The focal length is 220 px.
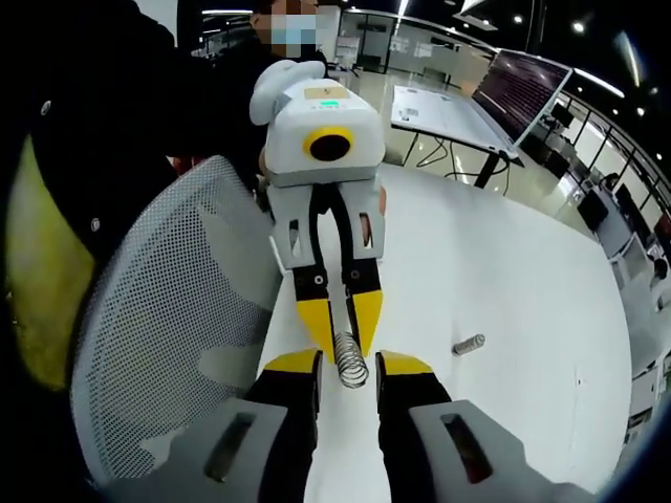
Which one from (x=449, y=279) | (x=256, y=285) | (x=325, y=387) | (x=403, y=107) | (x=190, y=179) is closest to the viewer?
(x=190, y=179)

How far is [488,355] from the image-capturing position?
24.3 centimetres

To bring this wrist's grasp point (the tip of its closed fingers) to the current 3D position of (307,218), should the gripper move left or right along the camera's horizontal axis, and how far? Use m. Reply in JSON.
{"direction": "left", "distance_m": 0.029}

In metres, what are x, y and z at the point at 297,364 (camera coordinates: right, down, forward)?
(-0.021, 0.049, 0.091)

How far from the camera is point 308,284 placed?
0.14 m

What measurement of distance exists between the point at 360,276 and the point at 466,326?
0.22 meters

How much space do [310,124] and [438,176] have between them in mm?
467

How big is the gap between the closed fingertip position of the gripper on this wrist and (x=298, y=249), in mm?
77

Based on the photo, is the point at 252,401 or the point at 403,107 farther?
the point at 403,107

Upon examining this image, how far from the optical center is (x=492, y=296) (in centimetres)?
29.9

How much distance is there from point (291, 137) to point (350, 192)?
0.215 ft

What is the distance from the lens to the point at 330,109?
9.4 cm

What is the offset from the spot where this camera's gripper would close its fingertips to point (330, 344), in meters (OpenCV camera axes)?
(-0.013, -0.004, 0.011)

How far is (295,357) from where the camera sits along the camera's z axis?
0.316 ft

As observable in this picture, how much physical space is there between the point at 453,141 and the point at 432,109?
0.426 ft

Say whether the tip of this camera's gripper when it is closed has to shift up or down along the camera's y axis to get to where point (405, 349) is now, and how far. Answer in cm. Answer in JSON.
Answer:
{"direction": "down", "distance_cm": 5.3}

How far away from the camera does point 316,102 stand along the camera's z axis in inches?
3.69

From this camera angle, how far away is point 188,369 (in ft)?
0.58

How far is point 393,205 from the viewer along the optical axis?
39.5cm

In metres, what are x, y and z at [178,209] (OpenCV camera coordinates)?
(-0.158, -0.045, 0.166)

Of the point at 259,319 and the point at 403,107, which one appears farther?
the point at 403,107

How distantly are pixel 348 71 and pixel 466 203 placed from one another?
171.4 centimetres

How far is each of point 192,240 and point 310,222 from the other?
135 millimetres

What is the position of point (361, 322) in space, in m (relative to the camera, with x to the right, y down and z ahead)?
(0.011, 0.044, 0.142)

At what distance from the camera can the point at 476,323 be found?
272 mm

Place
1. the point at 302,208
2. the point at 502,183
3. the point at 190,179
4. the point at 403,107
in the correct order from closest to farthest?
1. the point at 302,208
2. the point at 190,179
3. the point at 403,107
4. the point at 502,183
